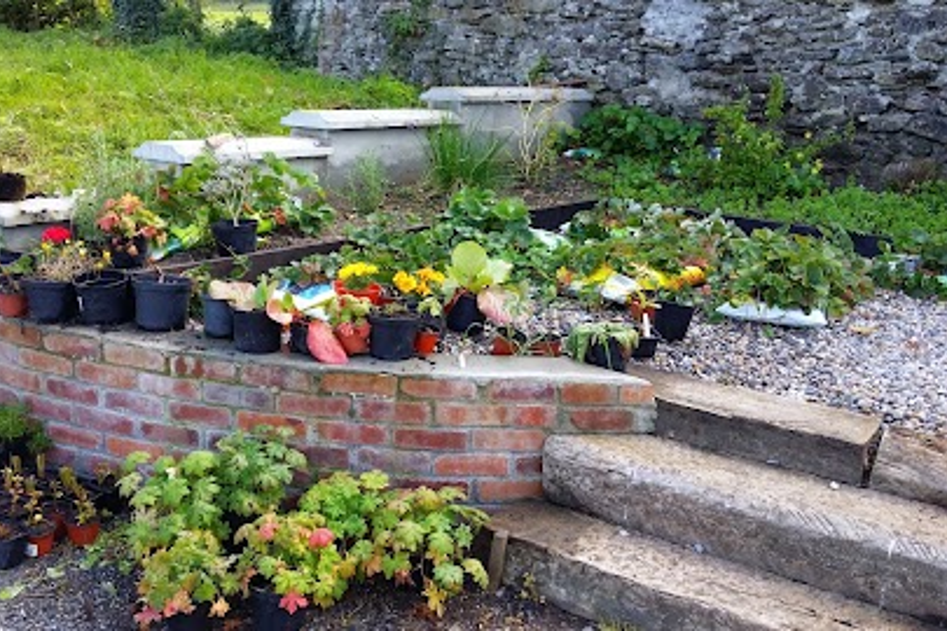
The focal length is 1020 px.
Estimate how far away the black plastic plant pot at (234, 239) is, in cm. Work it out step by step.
Edges: (212, 235), (258, 235)
Real size: about 18.3 cm
Size in the image = 258 - 212 = 46 px
Depth = focal length * real size / size in the image = 1020 * 18.3 / 46 = 405.8 cm
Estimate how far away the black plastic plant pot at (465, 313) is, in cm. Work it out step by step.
Edges: (465, 293), (465, 333)
Real size: about 13.6 cm
Size in the image = 333 - 293 = 40 px
Depth = focal length * real size / size in the image = 1020 * 13.6 / 40 = 346.8 cm
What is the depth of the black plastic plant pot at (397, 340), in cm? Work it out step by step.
Edges: (370, 329), (420, 329)
Real size: about 14.8 cm
Size in the image = 420 - 370 = 50 px
Depth = focal length * real size / size in the image = 1020 * 14.8 / 50 = 301.9 cm
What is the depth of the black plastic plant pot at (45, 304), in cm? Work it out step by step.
Edges: (26, 301), (75, 301)
Real size: about 16.3 cm
Size in the image = 75 - 26 = 49 px
Depth = focal length * real size / size in the image = 1020 * 16.3 / 49 = 339.3 cm
